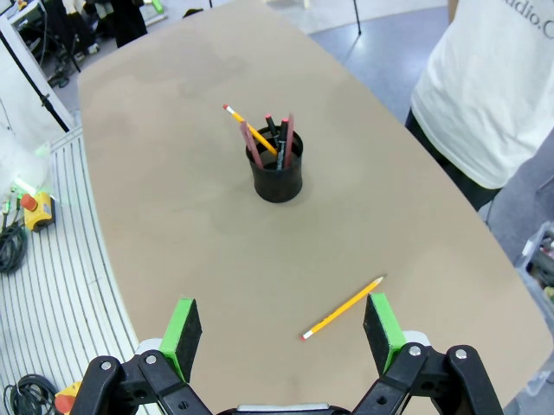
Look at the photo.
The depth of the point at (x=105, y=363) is 9 centimetres.
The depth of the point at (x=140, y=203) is 53 centimetres.
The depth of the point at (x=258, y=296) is 45 centimetres.
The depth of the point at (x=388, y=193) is 51 centimetres.
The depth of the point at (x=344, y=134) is 57 centimetres.
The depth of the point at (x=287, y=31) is 73 centimetres.
